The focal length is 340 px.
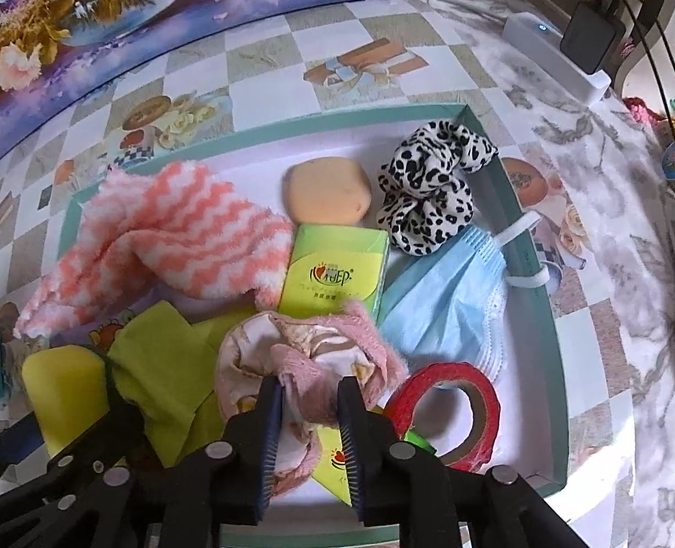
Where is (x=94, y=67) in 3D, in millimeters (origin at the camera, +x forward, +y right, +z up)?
(264, -272, 251)

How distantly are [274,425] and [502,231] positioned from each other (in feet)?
0.53

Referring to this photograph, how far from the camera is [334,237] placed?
168 mm

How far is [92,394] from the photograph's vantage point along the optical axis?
120 mm

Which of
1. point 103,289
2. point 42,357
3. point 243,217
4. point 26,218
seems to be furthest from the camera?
point 26,218

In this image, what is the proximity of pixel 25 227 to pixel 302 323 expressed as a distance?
0.32m

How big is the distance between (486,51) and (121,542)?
387 millimetres

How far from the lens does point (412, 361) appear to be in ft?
0.51

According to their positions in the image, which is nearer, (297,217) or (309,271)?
(309,271)

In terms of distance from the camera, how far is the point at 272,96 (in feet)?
0.79

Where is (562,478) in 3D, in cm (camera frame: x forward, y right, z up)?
(12.2, 12.0, -10.1)

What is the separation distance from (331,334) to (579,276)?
6.68 inches

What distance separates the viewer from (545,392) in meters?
0.15

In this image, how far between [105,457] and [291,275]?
12.1cm

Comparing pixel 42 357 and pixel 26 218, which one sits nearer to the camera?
pixel 42 357

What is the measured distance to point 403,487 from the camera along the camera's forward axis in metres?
0.07

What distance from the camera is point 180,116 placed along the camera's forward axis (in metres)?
0.24

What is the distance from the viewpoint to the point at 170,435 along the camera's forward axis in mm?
133

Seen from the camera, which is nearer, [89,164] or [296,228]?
[296,228]

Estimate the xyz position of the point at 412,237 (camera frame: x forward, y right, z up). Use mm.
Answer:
(171, 38, 19)

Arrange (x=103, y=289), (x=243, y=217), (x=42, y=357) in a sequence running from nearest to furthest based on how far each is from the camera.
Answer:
1. (x=42, y=357)
2. (x=103, y=289)
3. (x=243, y=217)

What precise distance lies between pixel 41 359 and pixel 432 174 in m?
0.21

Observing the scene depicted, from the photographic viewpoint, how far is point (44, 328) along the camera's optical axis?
0.501 feet
